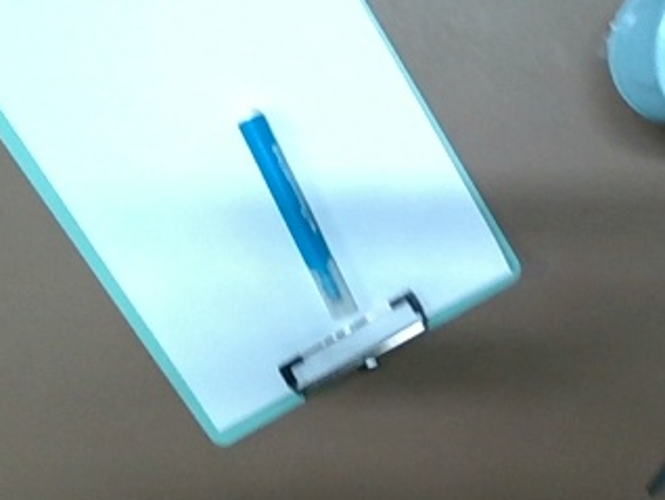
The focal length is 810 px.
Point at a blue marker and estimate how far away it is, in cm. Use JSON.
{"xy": [256, 128], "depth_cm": 45.1}
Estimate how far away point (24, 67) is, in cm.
46.1
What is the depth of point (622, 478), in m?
0.51
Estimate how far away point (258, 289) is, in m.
0.49
